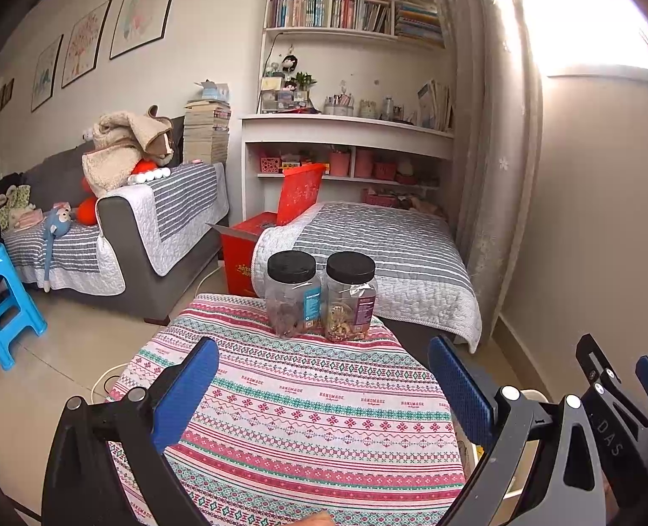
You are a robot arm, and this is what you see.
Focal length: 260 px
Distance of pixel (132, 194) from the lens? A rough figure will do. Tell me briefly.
From where the picture was taken, pixel (132, 194) is about 62 cm away.

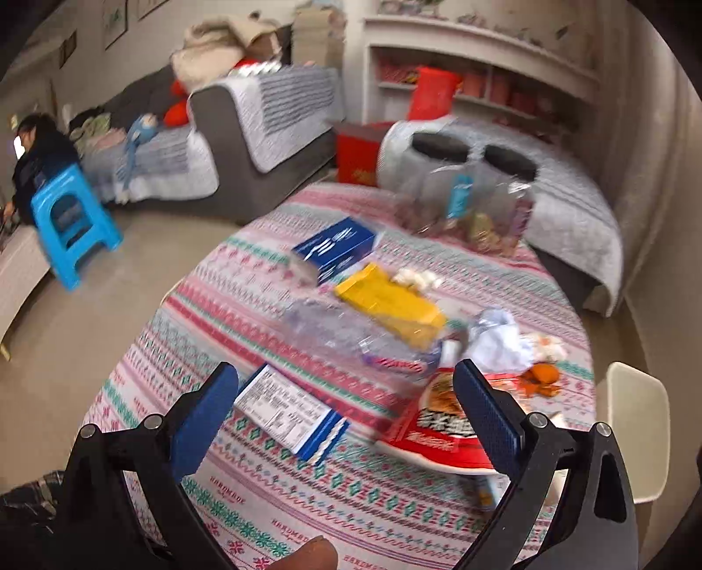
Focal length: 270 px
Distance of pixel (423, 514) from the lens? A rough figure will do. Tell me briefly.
From where the picture was taken, pixel (423, 514) is about 17 cm away.

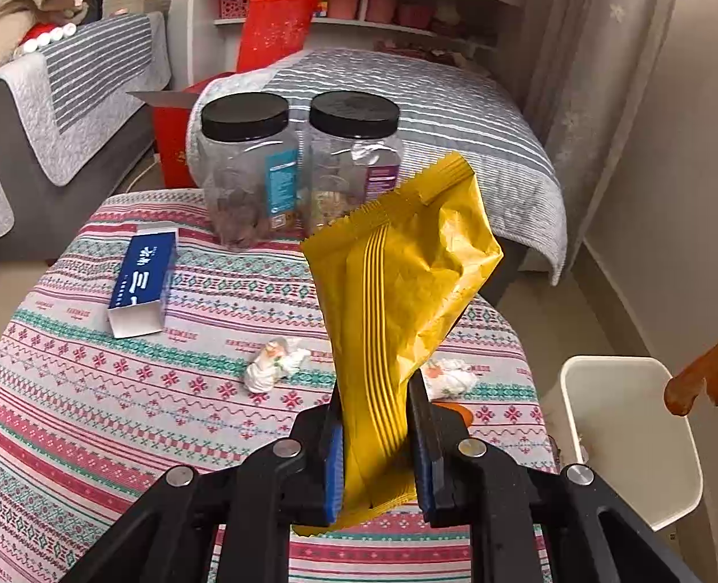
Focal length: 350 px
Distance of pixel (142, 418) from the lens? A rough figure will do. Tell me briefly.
From where the picture was taken, pixel (142, 418) is about 25 cm away.

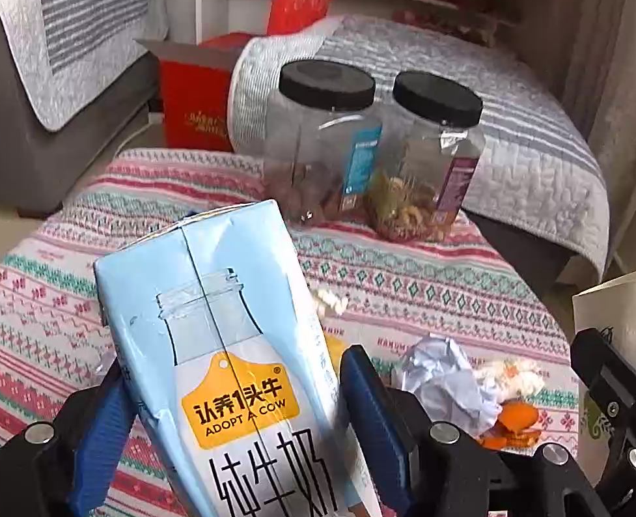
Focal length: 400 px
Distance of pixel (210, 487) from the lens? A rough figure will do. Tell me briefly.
From where the picture was taken, pixel (210, 487) is about 9 cm away.

